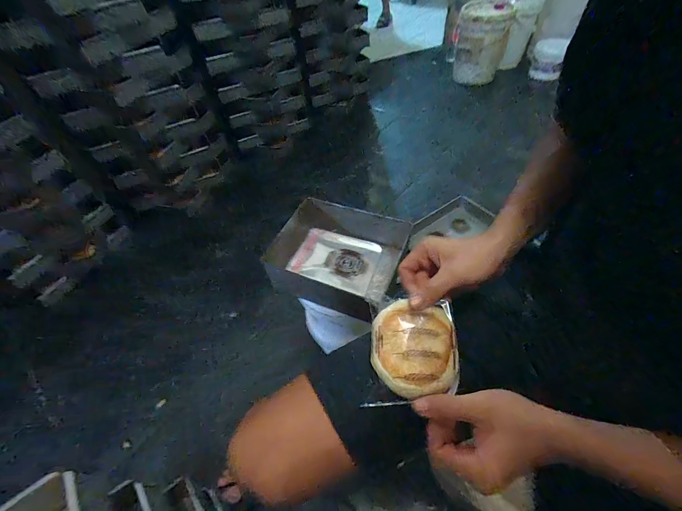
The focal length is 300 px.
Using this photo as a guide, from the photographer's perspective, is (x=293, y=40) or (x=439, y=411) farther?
(x=439, y=411)

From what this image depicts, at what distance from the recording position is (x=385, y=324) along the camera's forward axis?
33.4 centimetres

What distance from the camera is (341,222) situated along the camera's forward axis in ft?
2.343

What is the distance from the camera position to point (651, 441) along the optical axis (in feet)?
0.858

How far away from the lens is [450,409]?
29.0cm

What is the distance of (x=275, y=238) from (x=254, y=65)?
16.35 inches

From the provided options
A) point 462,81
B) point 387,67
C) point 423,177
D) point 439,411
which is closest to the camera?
point 439,411

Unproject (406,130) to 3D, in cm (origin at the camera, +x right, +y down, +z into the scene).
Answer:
(10.8, -20.6, 49.7)

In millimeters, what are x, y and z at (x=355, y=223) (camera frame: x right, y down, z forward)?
(33, -74, 697)

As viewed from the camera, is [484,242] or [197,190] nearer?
[484,242]

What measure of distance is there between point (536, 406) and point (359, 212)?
471 mm

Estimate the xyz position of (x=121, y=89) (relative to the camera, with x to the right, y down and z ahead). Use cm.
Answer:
(-21.9, -16.7, 30.1)

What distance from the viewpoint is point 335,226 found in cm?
73.1

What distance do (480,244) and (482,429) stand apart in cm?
19.0

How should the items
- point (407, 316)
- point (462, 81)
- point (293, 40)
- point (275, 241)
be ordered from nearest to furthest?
point (293, 40)
point (407, 316)
point (462, 81)
point (275, 241)

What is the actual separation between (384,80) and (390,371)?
358 millimetres

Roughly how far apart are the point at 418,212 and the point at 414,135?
0.181 metres

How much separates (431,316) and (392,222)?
0.356 metres

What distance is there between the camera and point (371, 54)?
1.111 feet

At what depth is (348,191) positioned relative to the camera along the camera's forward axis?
24.61 inches

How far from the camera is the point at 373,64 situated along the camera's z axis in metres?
0.355

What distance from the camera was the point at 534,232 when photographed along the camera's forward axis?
0.373 metres

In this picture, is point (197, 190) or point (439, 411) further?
point (197, 190)
